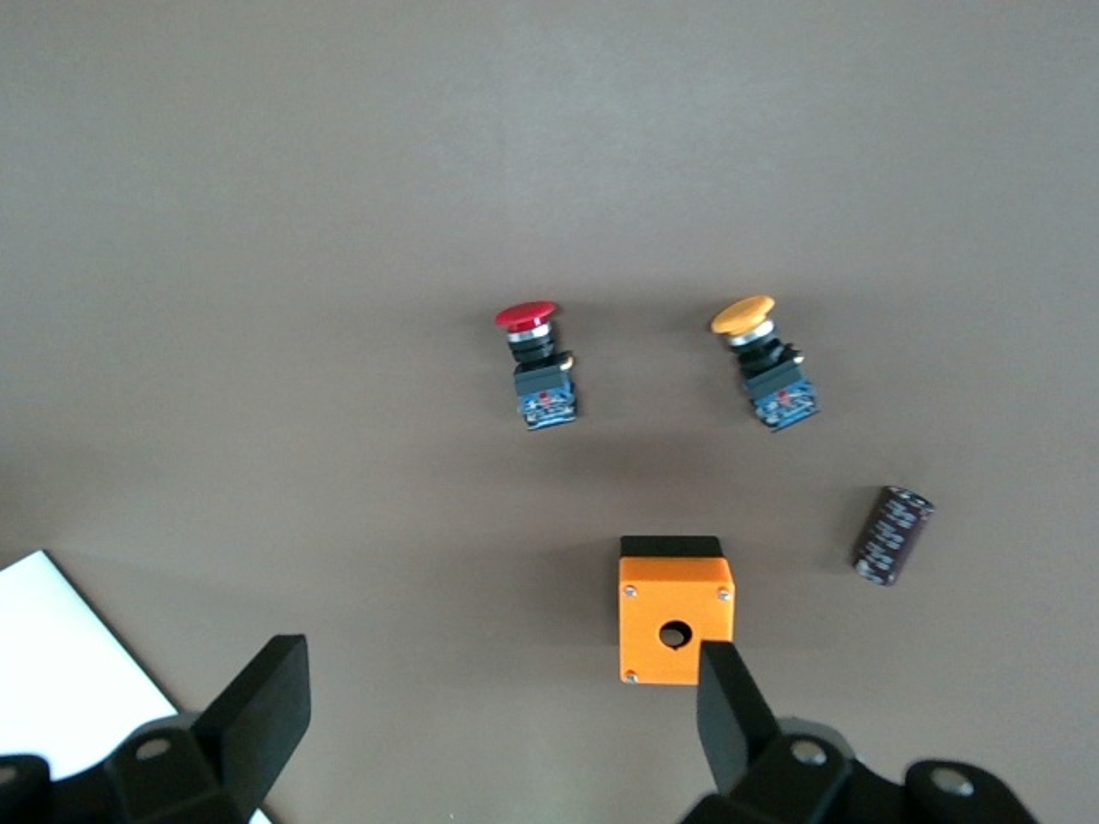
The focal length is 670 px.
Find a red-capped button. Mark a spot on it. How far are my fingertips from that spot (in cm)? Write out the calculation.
Where the fingertips would meet: at (510, 656), depth ≈ 16.4 cm
Red-capped button: at (524, 316), depth ≈ 41.1 cm
Forward = object depth - fingertip depth = 41.1 - 16.4 = 24.7 cm
Right of the fingertips ≈ -0.7 cm
Down from the fingertips ≈ -12.0 cm
Straight-line distance = √(forward² + right² + down²) = √(24.7² + (-0.7)² + (-12.0)²) = 27.5 cm
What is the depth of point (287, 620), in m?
0.532
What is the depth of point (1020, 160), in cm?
38.4
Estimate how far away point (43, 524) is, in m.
0.526
